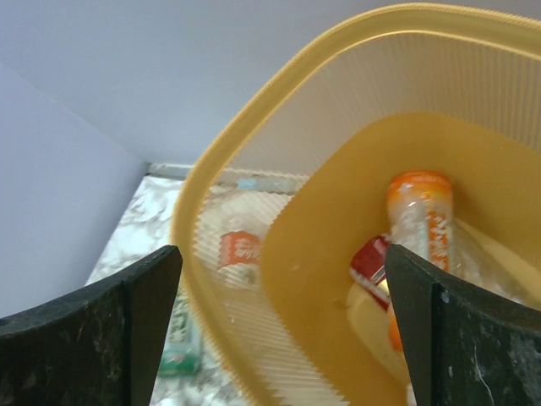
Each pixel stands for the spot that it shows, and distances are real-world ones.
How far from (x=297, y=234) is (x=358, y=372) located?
0.14 metres

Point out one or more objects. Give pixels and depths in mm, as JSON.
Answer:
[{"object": "red-labelled bottle", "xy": [372, 267], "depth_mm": 412}, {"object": "orange-capped bottle", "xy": [420, 222], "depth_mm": 351}]

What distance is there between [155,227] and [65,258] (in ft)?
0.71

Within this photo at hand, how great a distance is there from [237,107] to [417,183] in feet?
0.86

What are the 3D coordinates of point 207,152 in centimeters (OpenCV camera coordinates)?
(-4.7, -3.8, 28.0)

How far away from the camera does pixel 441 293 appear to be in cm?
8.9

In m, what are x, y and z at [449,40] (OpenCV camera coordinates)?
(0.119, -0.109, 0.235)

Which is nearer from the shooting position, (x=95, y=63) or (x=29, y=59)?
(x=95, y=63)

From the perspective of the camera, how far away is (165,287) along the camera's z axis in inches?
5.29

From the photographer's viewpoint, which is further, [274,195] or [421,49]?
[274,195]

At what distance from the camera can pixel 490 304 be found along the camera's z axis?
80mm

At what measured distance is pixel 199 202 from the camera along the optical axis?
278 mm

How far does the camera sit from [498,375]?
0.06 m

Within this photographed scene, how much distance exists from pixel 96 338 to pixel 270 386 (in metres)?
0.13

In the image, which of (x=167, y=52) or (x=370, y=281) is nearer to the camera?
(x=370, y=281)

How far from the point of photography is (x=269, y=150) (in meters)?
0.30

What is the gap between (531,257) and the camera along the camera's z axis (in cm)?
37.2

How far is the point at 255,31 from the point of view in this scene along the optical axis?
0.35m
